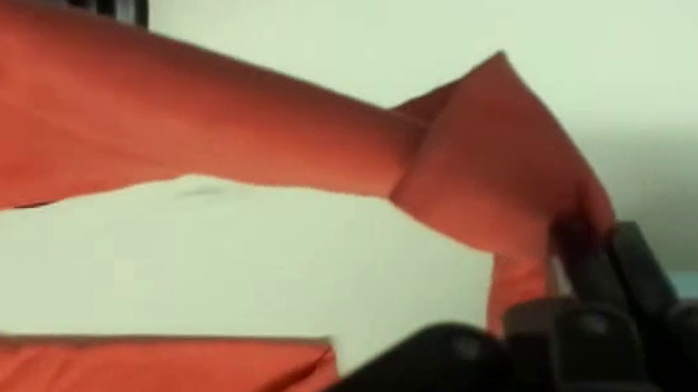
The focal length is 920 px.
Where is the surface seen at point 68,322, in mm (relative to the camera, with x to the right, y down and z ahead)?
(-130, 59, 442)

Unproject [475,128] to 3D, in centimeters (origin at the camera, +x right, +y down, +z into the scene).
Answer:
(2.3, -1.2, 16.4)

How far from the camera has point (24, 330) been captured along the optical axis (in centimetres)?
43.9

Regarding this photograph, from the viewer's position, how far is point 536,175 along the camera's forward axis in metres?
0.165

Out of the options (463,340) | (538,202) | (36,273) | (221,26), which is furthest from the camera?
(36,273)

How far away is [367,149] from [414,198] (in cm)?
1.3

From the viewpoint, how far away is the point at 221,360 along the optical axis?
0.470 meters

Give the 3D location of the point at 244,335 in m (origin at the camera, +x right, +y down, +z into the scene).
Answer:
(-0.052, 0.070, 0.472)

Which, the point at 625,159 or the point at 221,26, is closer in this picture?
the point at 221,26

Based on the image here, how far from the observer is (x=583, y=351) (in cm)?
11.9

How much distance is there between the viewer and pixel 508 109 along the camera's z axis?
0.164 m

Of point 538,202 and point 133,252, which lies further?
point 133,252

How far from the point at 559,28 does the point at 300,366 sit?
217 mm

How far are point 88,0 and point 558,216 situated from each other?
0.250m

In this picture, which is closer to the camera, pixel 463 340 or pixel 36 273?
pixel 463 340

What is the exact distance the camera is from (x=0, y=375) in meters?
0.436

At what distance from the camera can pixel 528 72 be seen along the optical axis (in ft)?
1.428

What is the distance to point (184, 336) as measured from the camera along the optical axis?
46.4 cm

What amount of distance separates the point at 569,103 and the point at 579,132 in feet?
0.063

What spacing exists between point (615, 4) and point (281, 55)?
0.161 m

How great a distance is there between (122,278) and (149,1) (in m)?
0.139

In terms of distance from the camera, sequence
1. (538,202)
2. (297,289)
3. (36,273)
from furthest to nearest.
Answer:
(297,289) → (36,273) → (538,202)

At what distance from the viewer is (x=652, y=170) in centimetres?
48.6
